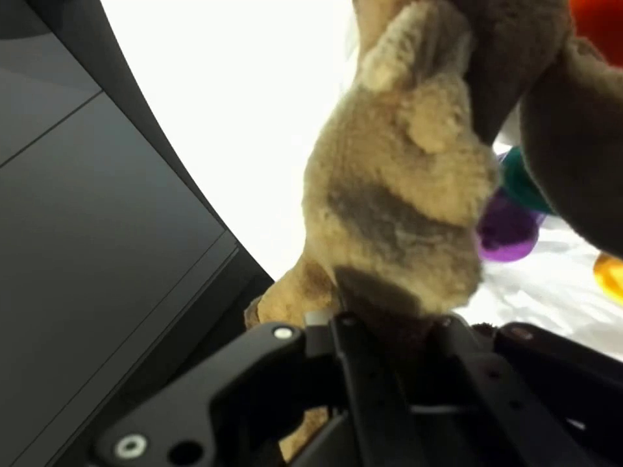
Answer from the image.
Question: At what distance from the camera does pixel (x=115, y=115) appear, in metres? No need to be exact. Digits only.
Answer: 2.18

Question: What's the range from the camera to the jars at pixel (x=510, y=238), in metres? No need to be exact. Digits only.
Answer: 0.28

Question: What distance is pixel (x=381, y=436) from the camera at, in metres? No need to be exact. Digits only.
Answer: 0.08

